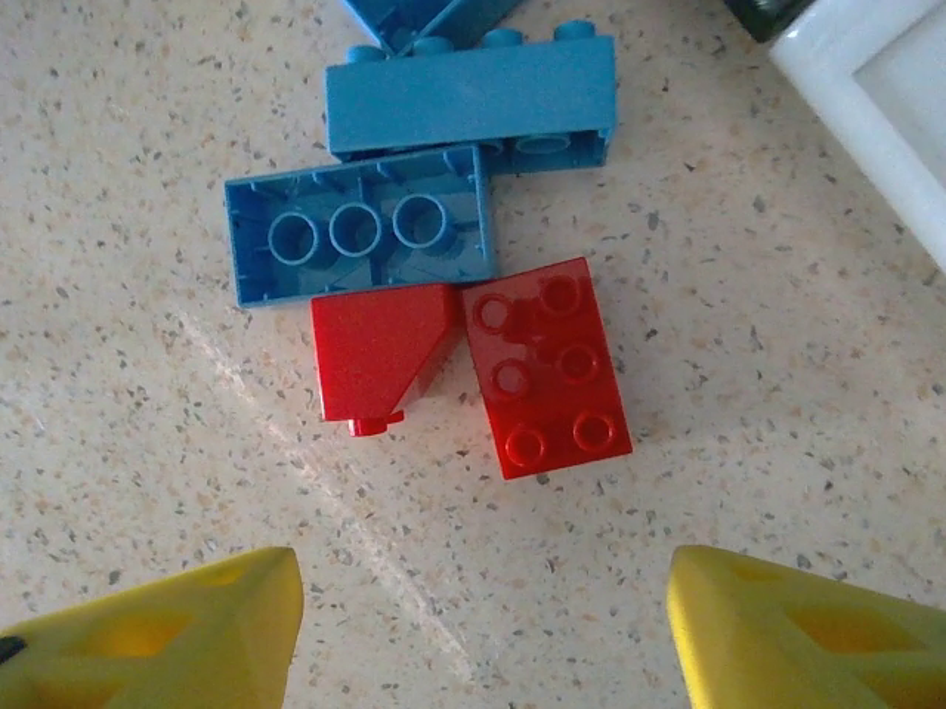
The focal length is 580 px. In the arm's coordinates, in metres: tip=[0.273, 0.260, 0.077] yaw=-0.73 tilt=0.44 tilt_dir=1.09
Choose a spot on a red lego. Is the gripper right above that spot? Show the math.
Red lego: pixel (534, 324)
Where the gripper would land: (510, 478)
Error right in the image ≈ 0.007 m
Error up in the image ≈ 0.041 m
Image right, in the arm's axes = (cos(yaw), sin(yaw)) = (cos(-0.73), sin(-0.73)) = (0.745, -0.667)
Image up, in the arm's axes = (-sin(yaw), cos(yaw)) = (0.667, 0.745)
Move = error right * image right + error up * image up = 0.007 * (0.745, -0.667) + 0.041 * (0.667, 0.745) = (0.033, 0.026) m
Goal = tip + move = (0.273, 0.260) + (0.033, 0.026) = (0.306, 0.286) m
Length of the move = sqrt(0.033^2 + 0.026^2) = 0.042 m
Lined up (within 0.02 m)? 0.042 >= 0.02, so no
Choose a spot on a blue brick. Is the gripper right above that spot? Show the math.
Blue brick: pixel (537, 104)
Where the gripper would land: (510, 478)
Error right in the image ≈ 0.009 m
Error up in the image ≈ 0.090 m
Image right, in the arm's axes = (cos(yaw), sin(yaw)) = (cos(-0.73), sin(-0.73)) = (0.745, -0.667)
Image up, in the arm's axes = (-sin(yaw), cos(yaw)) = (0.667, 0.745)
Move = error right * image right + error up * image up = 0.009 * (0.745, -0.667) + 0.090 * (0.667, 0.745) = (0.067, 0.061) m
Goal = tip + move = (0.273, 0.260) + (0.067, 0.061) = (0.340, 0.321) m
Length of the move = sqrt(0.067^2 + 0.061^2) = 0.091 m
Lined up (within 0.02 m)? 0.091 >= 0.02, so no
